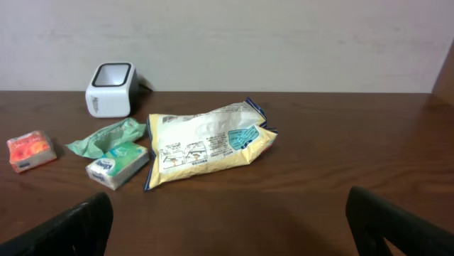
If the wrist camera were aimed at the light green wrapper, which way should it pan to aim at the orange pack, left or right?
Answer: Left
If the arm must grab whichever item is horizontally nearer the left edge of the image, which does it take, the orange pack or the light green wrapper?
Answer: The orange pack
